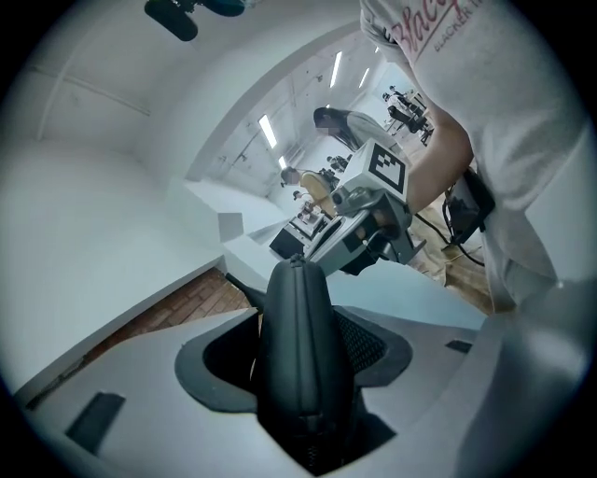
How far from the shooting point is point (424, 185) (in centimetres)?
17.3
